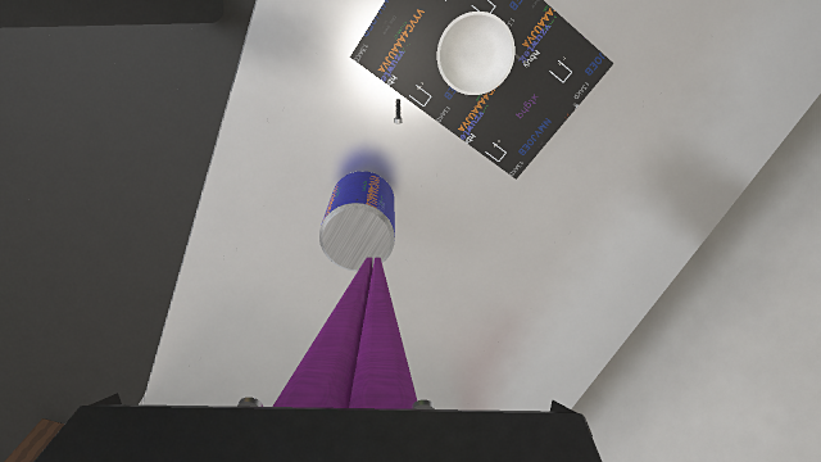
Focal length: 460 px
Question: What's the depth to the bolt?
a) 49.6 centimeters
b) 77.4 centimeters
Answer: a

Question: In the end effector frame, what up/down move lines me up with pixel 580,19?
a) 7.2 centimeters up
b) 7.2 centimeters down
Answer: a

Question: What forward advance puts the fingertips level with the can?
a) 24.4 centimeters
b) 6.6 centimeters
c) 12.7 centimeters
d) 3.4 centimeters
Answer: a

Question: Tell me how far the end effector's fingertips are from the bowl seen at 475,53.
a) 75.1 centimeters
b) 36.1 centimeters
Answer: b

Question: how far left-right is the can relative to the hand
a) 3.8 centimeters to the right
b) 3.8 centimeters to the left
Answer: b

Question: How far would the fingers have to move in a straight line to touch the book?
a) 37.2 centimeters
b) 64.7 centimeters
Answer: a

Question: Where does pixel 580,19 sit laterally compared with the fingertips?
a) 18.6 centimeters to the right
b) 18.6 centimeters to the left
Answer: a

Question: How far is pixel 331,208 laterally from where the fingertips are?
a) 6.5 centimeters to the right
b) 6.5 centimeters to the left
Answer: b

